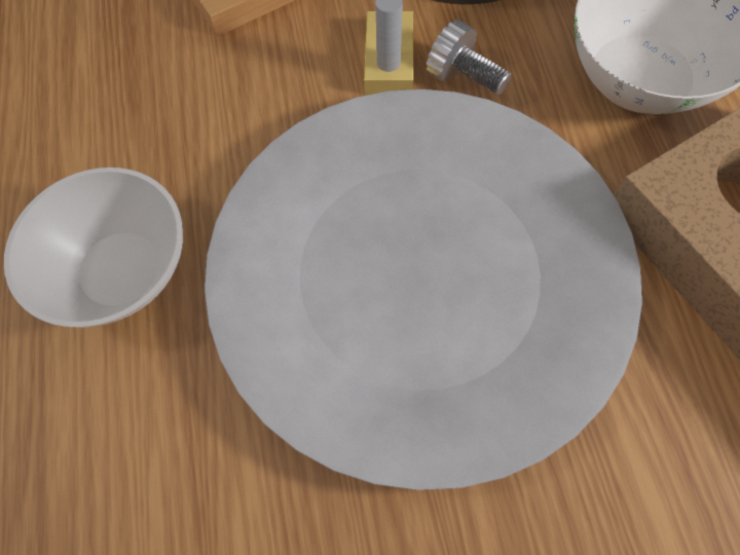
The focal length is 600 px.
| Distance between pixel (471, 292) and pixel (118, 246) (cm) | 21.4 |
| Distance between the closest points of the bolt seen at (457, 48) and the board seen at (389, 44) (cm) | 0.9 |
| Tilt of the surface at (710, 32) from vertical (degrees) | 33 |
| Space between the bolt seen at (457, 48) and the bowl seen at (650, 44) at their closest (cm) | 4.2 |
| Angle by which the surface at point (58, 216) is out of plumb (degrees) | 31 |
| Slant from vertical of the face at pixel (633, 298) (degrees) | 79 |
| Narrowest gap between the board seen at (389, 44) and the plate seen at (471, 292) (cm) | 1.1 |
